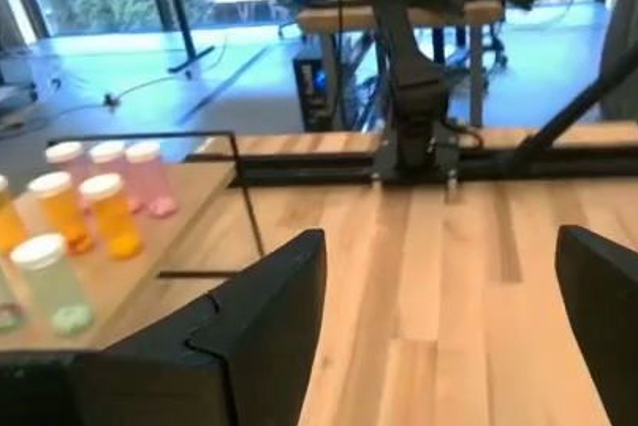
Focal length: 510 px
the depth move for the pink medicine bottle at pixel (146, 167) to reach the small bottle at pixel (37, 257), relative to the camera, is closer
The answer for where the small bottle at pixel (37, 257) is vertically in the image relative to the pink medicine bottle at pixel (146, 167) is down.
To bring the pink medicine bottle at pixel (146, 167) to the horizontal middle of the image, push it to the right.
